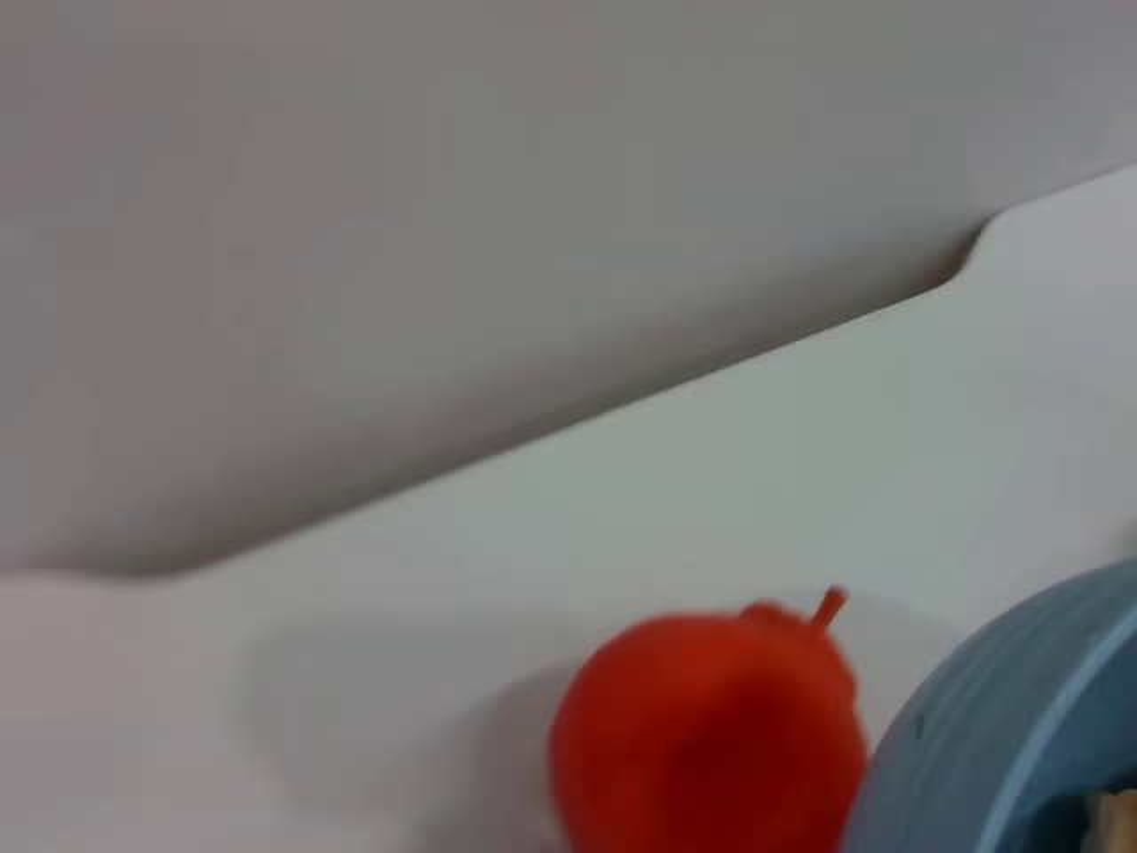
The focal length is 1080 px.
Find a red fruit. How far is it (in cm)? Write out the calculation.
Position in the image: (707, 740)
Edge pixels: (549, 761), (858, 716)
Size in pixels = √((858 − 549)² + (761 − 716)²) = 312 px
True size ≈ 8.0 cm
Depth = focal length × true size / size in pixels = 1080 × 8.0 / 312 = 27.7 cm
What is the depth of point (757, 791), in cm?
25.8
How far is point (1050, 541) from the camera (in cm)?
36.7
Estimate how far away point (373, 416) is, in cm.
35.9
